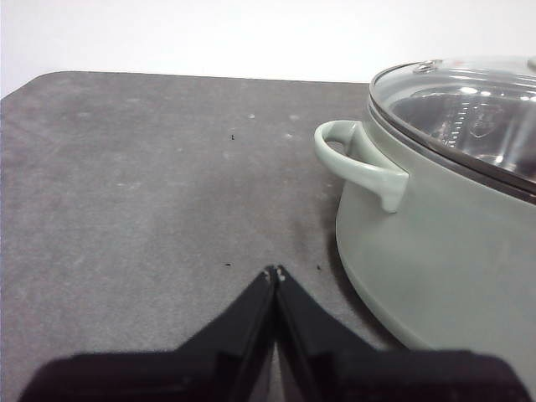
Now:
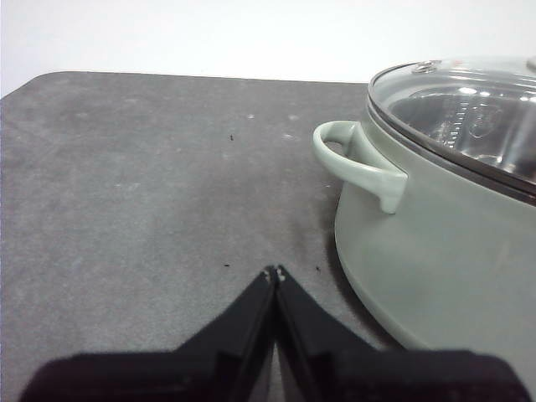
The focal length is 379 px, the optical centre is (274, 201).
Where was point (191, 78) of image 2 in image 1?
[192, 78]
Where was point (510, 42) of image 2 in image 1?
[511, 42]
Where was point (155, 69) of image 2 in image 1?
[156, 68]
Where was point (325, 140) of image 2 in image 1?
[326, 139]
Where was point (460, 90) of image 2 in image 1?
[460, 90]
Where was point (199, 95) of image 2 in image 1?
[200, 94]
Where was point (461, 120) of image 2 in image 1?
[462, 119]
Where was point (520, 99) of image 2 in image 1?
[521, 98]
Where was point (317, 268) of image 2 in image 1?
[318, 267]
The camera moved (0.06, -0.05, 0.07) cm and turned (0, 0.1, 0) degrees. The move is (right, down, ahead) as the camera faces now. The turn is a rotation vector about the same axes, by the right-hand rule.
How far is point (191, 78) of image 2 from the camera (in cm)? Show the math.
Match in image 1: (192, 78)
Lens distortion: small
Corrected for the turn = (192, 78) rotated by (0, -0.1, 0) degrees = (191, 78)
Disparity in x = 191 - 191 = 0 px, too small to triangulate
Estimated depth ≈ 71.8 cm
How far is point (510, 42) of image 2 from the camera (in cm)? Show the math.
Match in image 1: (511, 42)
Lens distortion: small
Corrected for the turn = (511, 42) rotated by (0, -0.1, 0) degrees = (510, 42)
Disparity in x = 510 - 510 = 0 px, too small to triangulate
Estimated depth ≈ 75.2 cm
